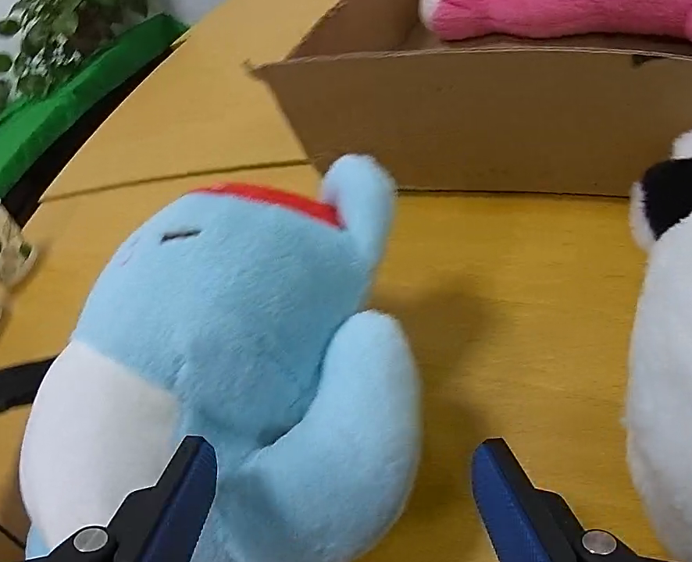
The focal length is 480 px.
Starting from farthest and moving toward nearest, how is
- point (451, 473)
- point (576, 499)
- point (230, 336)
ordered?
point (451, 473)
point (576, 499)
point (230, 336)

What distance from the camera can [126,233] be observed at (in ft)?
1.130

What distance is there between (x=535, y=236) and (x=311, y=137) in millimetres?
129

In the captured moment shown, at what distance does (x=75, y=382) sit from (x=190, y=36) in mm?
744

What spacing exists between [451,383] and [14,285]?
0.413 m

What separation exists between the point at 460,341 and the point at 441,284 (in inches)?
1.28

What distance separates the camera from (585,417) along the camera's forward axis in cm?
16.0

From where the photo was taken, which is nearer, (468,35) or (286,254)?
(286,254)

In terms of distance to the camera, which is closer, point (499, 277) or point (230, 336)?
point (230, 336)

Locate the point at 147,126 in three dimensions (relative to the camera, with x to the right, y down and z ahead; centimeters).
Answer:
(-21.5, -17.2, 47.3)

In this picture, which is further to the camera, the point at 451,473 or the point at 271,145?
the point at 271,145

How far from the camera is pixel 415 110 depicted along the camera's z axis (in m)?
0.217

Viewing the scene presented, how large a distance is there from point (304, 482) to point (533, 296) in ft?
0.459

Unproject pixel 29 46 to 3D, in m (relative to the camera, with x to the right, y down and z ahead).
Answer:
(-0.778, -0.603, 0.895)

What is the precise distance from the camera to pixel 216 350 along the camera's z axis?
117 mm

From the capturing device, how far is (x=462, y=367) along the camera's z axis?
0.631ft

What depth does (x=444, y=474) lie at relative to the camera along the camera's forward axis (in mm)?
167

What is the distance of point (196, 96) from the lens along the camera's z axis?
46.8 cm

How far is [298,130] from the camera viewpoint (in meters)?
0.255

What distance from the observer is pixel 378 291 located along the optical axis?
0.232 m

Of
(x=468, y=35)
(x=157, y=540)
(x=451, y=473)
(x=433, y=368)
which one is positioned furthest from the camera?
(x=468, y=35)

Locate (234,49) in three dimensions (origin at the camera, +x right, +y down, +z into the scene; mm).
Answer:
(-134, -286, 528)

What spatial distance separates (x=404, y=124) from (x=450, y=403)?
134mm
